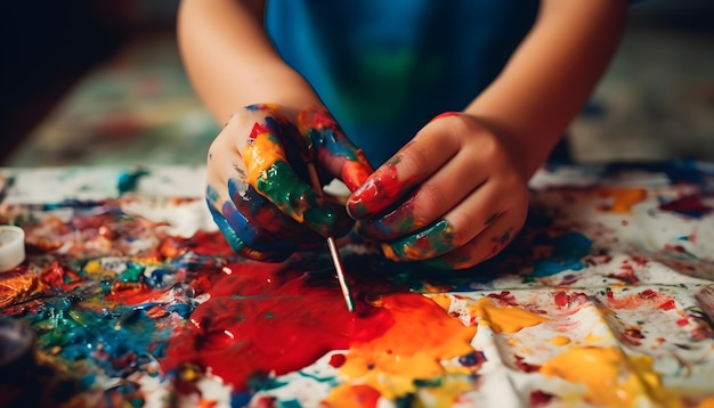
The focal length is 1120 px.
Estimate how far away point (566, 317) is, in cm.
53.8
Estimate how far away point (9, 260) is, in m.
0.59
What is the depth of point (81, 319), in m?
0.54
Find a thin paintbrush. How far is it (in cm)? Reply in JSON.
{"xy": [333, 245], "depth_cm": 55.1}
